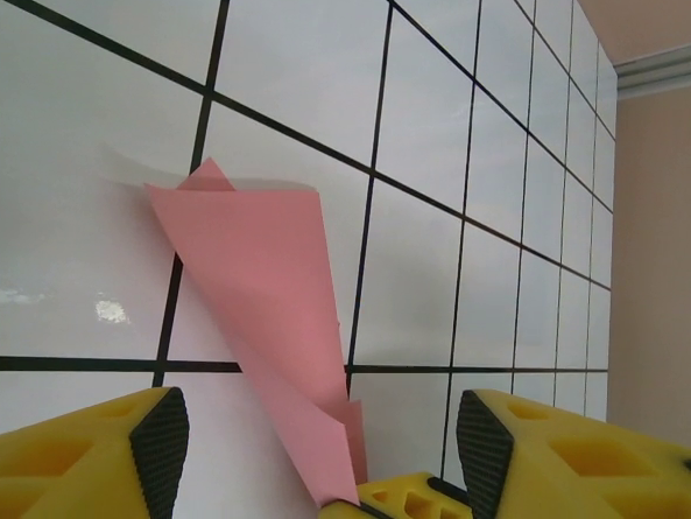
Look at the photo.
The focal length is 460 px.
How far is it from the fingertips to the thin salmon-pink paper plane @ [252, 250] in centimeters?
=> about 9.9 centimeters
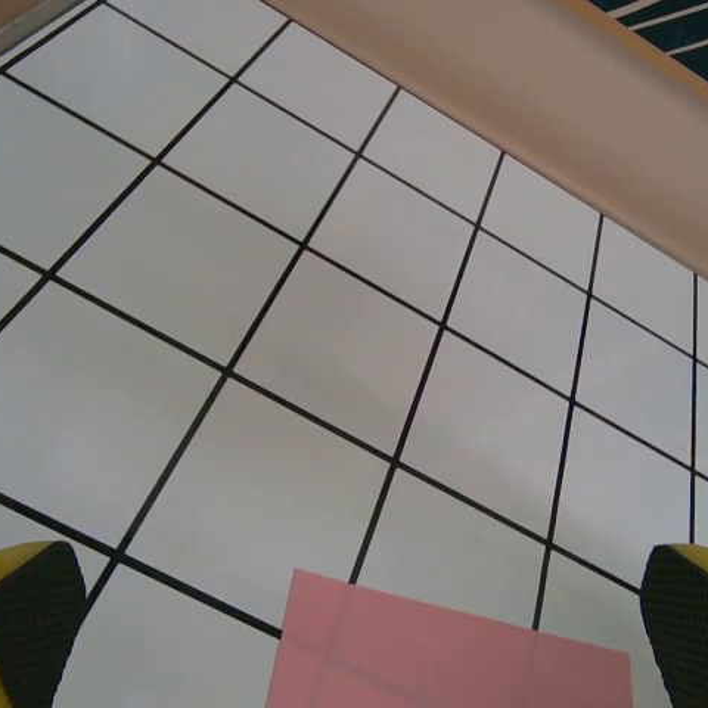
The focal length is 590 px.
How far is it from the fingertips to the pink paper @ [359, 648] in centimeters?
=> about 19.3 centimeters
